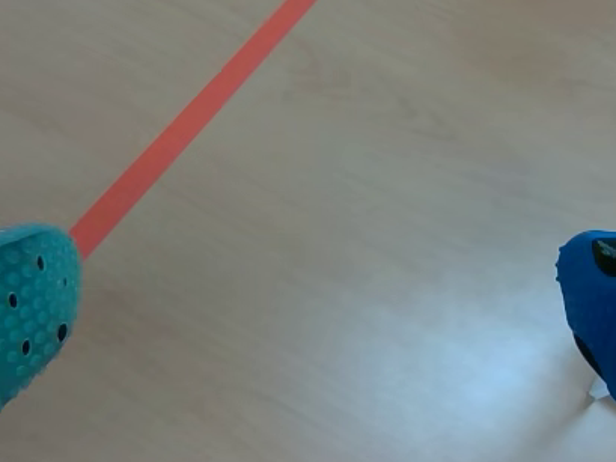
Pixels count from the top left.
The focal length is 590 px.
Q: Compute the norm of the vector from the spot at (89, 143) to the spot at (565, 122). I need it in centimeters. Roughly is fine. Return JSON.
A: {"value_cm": 35}
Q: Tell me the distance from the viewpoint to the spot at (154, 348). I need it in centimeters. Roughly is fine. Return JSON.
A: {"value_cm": 34}
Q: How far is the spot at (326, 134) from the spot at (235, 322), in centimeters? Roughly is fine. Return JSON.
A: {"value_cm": 15}
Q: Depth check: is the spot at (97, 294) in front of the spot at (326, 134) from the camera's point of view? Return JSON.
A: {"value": true}
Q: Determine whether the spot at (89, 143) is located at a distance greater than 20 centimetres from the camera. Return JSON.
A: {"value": true}
